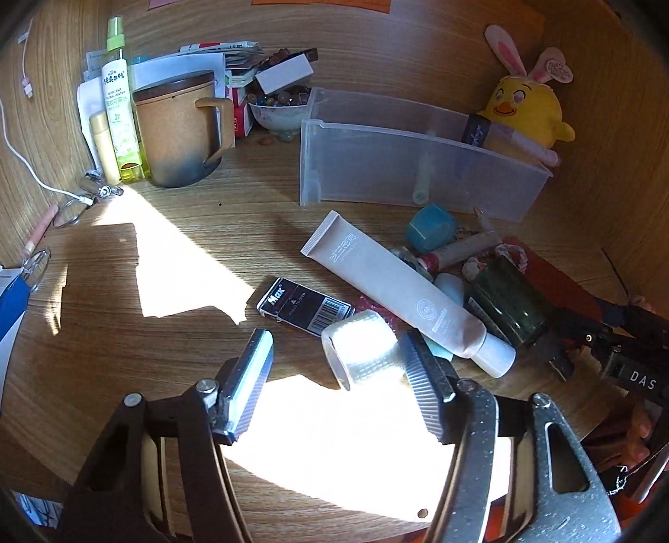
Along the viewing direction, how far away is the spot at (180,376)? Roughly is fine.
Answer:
approximately 12cm
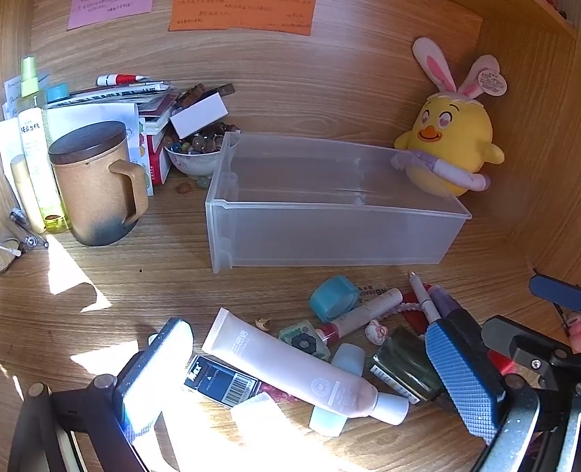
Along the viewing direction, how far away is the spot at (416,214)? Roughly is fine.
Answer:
approximately 24cm
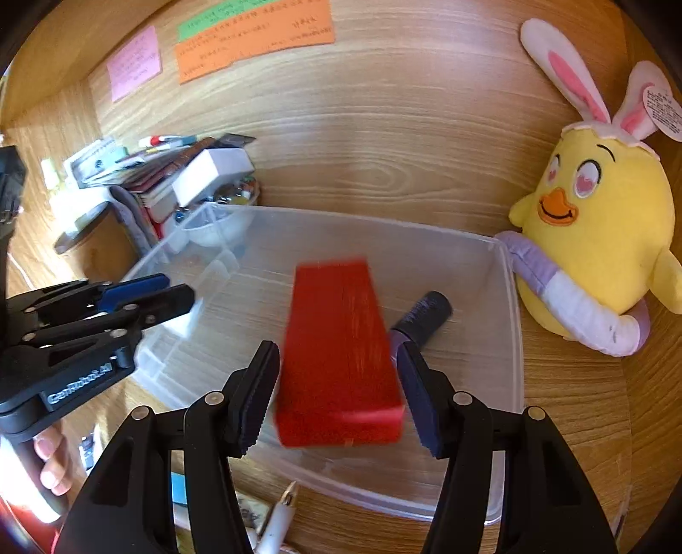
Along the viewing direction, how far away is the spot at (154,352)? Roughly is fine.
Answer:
approximately 19cm
